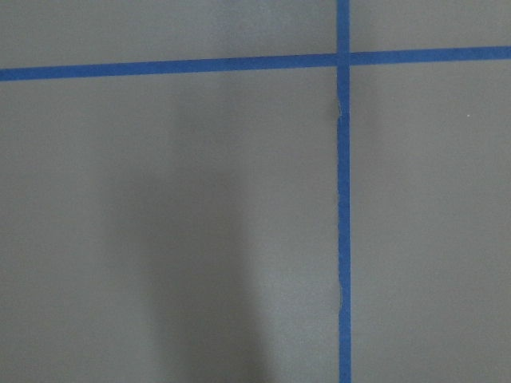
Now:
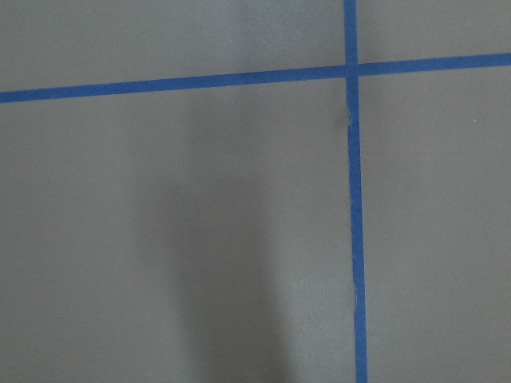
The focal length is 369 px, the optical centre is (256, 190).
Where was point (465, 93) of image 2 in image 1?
[459, 87]
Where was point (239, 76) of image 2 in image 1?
[223, 62]
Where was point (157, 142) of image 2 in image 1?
[134, 130]
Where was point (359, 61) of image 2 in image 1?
[351, 50]
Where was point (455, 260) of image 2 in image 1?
[443, 260]
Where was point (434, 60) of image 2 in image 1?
[429, 51]
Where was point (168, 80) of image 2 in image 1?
[146, 63]
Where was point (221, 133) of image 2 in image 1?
[203, 122]
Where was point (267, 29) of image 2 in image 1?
[255, 11]
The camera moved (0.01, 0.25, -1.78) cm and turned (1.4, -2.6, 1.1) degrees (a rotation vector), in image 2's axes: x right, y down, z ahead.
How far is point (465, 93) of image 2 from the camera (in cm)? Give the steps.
In image 1: (459, 87)
Lens distortion: small
With the camera's turn undone = (459, 87) rotated by (-1.4, 2.6, -1.1) degrees = (478, 90)
Parallax in x = 478 - 465 = 13 px
Pixels from centre = 478 - 256 = 222 px
Depth = (focal length × move right - pixels from centre × move ahead) / parallax = (369 × 0.01 - 222 × (-1.78)) / 13 = (3.69 - (-395.16)) / 13 = 398.85 / 13 = 30.7 cm
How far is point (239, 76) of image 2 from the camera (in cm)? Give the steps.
In image 1: (223, 62)
Lens distortion: small
With the camera's turn undone = (223, 62) rotated by (-1.4, 2.6, -1.1) degrees = (238, 73)
Parallax in y = 73 - 76 = -3 px, too small to triangulate
Estimated depth ≈ 32.1 cm
